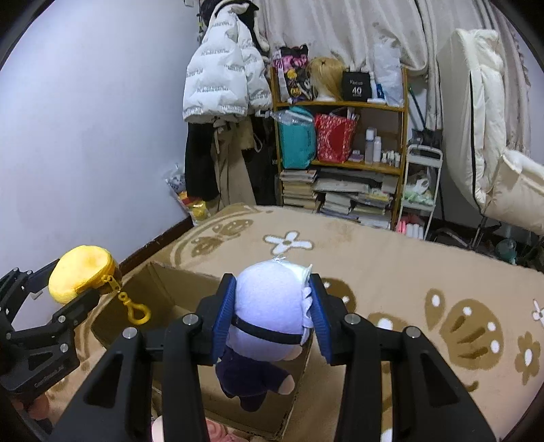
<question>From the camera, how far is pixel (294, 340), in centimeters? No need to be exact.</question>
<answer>10 centimeters</answer>
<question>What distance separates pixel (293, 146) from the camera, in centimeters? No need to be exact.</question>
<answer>102 centimeters</answer>
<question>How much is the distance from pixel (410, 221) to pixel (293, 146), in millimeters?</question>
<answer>795 millimeters</answer>
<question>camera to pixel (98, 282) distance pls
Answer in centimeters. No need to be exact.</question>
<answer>13 centimeters</answer>
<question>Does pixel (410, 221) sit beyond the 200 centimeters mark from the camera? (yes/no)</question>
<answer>no</answer>
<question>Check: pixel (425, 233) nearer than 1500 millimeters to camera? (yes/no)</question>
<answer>yes</answer>
